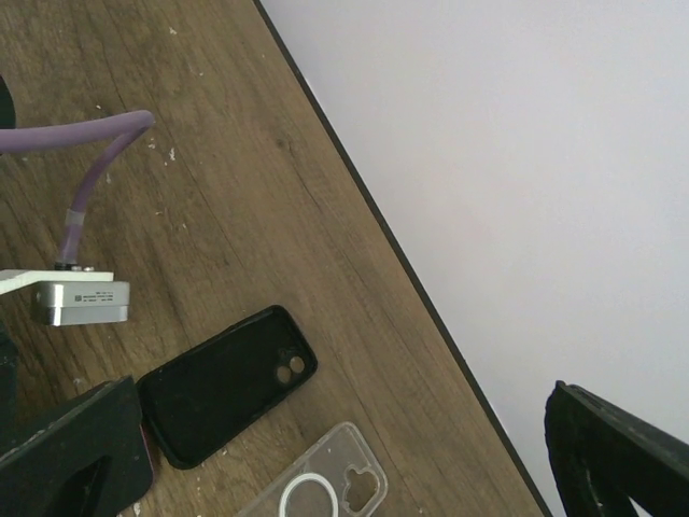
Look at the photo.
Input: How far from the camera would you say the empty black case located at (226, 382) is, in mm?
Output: 343 millimetres.
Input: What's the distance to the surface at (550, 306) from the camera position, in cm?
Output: 48.4 centimetres.
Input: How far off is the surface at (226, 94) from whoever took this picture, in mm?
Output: 500 millimetres.
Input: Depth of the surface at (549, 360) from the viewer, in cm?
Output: 50.1 centimetres.
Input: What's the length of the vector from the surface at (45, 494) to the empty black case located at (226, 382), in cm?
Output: 28.6 centimetres.
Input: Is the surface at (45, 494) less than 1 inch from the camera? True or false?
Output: False.
